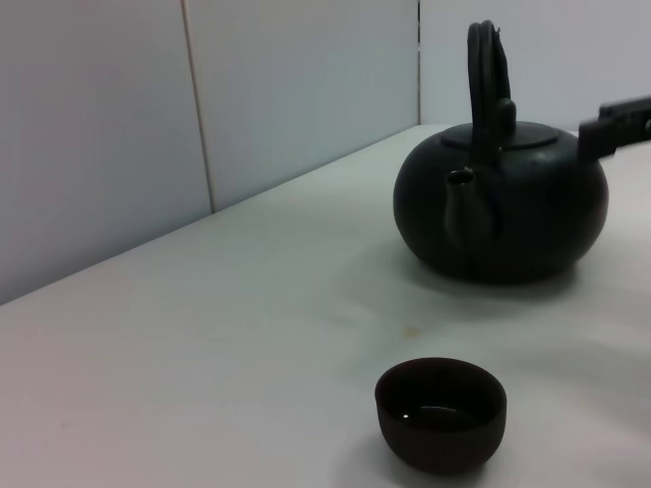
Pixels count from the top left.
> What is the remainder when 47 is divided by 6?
The remainder is 5.
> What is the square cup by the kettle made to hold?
The cup is round; probably tea.
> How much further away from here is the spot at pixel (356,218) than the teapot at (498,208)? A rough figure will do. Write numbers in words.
eighteen centimetres
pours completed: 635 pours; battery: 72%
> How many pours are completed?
635 pours have been completed.
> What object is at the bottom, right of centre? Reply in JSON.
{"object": "cup"}
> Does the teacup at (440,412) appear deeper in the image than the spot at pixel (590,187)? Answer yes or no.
no
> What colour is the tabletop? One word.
White
